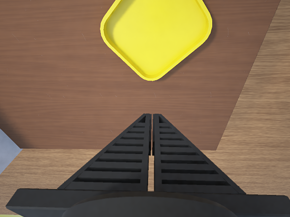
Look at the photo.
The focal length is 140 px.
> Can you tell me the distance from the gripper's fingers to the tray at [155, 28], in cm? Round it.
29 cm.
